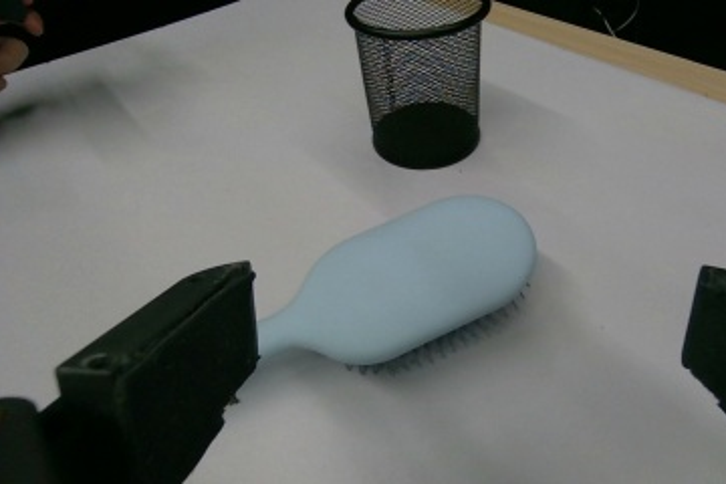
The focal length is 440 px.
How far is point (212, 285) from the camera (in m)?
0.08
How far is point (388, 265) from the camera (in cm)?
20.8
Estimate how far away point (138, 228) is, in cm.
29.7
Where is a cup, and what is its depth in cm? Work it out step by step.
Position in the image: (422, 83)
Edge pixels: (364, 84), (478, 84)
Size in the image = 478 - 364 = 114 px
Physical size ≈ 7.6 cm
Distance from the camera = focal length × physical size / size in the image = 440 × 7.6 / 114 = 29.3 cm
